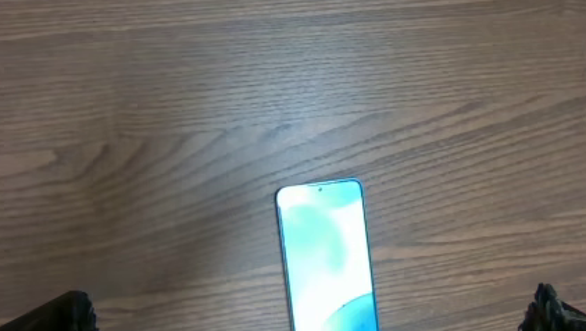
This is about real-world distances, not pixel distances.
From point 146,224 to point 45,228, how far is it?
2.99 inches

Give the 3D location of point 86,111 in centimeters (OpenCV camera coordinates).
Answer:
(-16.4, -4.3, 36.7)

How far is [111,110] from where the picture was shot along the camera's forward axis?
0.370m

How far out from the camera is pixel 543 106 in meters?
0.434

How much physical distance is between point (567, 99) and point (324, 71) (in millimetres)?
252

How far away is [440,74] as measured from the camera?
0.416 metres

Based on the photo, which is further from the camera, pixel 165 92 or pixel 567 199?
pixel 567 199

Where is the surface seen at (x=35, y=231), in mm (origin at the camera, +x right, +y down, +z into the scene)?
(-200, 51, 361)

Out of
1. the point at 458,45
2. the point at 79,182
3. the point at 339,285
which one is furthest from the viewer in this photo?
the point at 458,45

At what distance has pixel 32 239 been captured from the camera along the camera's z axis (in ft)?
1.185

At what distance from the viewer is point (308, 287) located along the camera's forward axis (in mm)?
387

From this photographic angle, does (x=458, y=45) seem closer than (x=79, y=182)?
No

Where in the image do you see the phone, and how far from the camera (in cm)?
[325, 271], 38.9 cm

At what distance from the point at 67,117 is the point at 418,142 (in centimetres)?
29.9

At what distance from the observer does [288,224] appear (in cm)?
38.4

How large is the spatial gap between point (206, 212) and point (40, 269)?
5.23 inches

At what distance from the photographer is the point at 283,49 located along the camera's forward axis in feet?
1.288

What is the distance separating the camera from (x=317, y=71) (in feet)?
1.304
